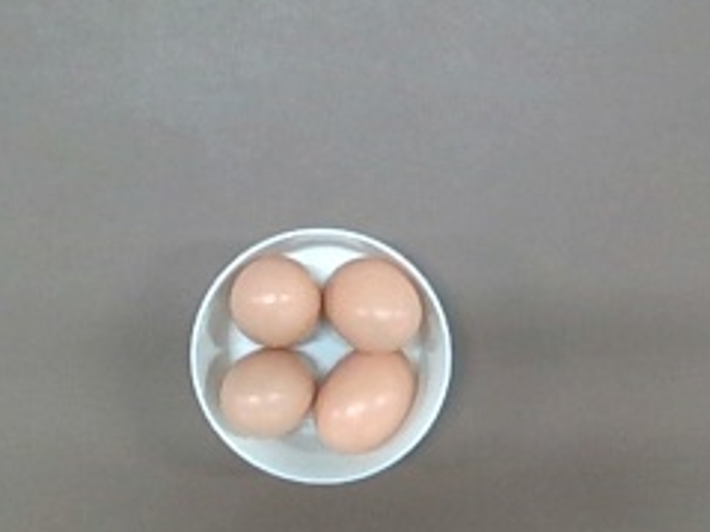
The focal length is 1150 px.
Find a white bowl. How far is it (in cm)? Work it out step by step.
Pixel: (304, 459)
Opposite edges: (191, 356), (450, 356)
Size in the image = 450 - 191 = 259 px
Real size ≈ 12.2 cm
Distance = focal length * real size / size in the image = 1150 * 12.2 / 259 = 54.2 cm
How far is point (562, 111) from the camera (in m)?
0.564
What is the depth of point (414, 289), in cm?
53.6
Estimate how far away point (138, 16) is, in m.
0.553
